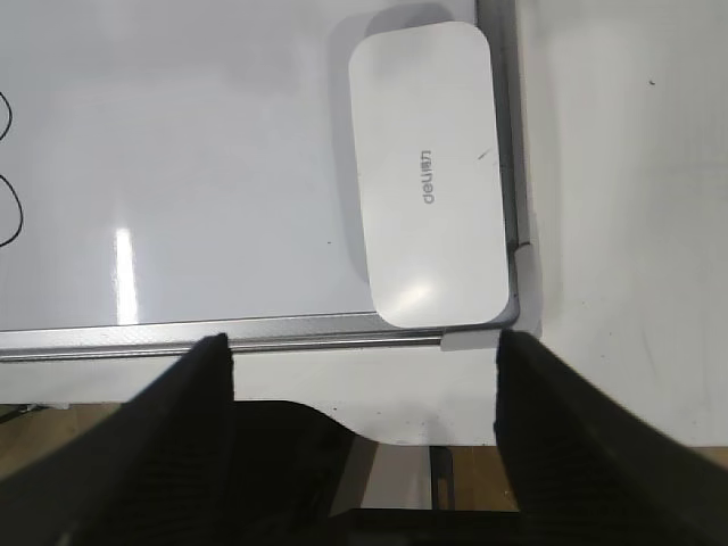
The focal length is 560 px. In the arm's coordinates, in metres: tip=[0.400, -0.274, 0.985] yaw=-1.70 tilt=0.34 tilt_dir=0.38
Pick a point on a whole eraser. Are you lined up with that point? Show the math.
Whole eraser: pixel (428, 170)
Where the gripper would land: (406, 269)
Gap right in the picture: about 0.009 m
Gap up in the picture: about 0.045 m
Picture right, in the arm's axes = (cos(yaw), sin(yaw)) = (cos(-1.70), sin(-1.70)) = (-0.129, -0.992)
Picture up, in the arm's axes = (-sin(yaw), cos(yaw)) = (0.992, -0.129)
Move = gap right * picture right + gap up * picture up = 0.009 * (-0.129, -0.992) + 0.045 * (0.992, -0.129) = (0.043, -0.015) m
Target = tip + move = (0.400, -0.274) + (0.043, -0.015) = (0.443, -0.289) m
Length of the move = sqrt(0.043^2 + (-0.015)^2) = 0.046 m
Lined up (within 0.02 m)? 0.046 >= 0.02, so no
